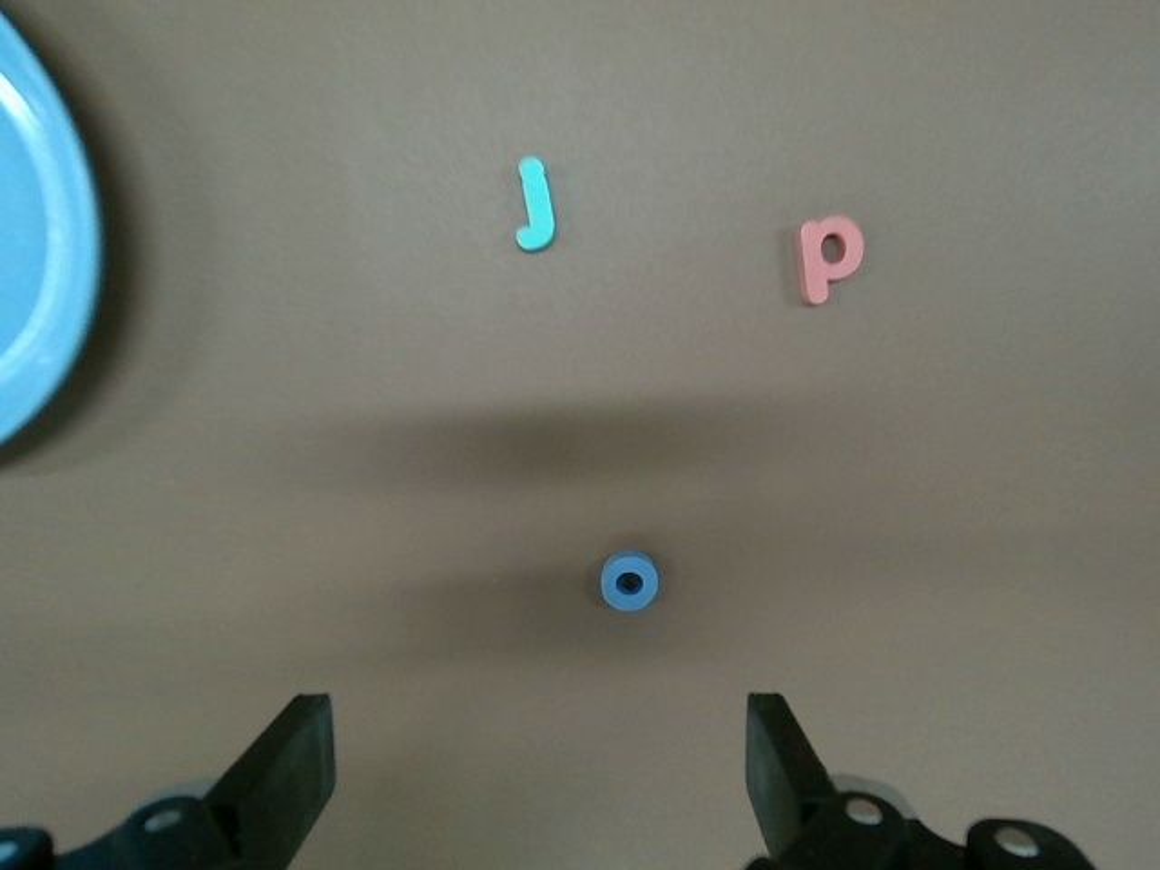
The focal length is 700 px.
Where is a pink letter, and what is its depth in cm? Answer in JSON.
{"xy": [816, 270], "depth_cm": 28.2}
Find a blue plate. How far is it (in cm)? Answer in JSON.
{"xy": [49, 227], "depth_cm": 25.3}
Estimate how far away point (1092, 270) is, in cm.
29.5
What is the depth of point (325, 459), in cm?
28.7
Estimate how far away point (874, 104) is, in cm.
27.6
